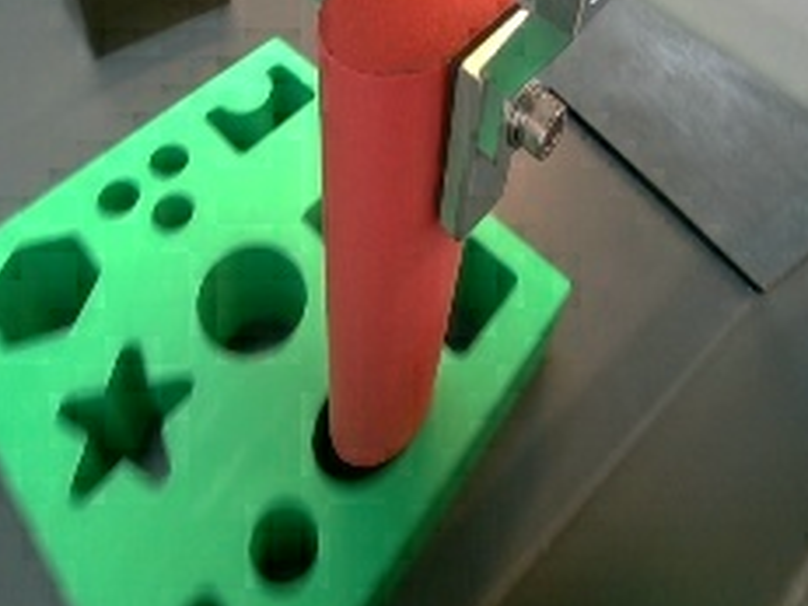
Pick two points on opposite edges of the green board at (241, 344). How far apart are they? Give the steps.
Real span ≈ 22.8 cm
Edge pixels: (109, 154), (396, 568)
Span in the image = sqrt((396 - 109)^2 + (568 - 154)^2) = 504 px
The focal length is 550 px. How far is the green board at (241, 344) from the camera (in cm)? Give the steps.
Depth = focal length * real span / span in the image = 550 * 22.8 / 504 = 24.9 cm
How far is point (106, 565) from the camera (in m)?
0.203
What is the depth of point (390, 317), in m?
0.165
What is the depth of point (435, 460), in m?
0.229
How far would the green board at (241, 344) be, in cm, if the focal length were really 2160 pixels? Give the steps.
Depth = focal length * real span / span in the image = 2160 * 22.8 / 504 = 97.7 cm
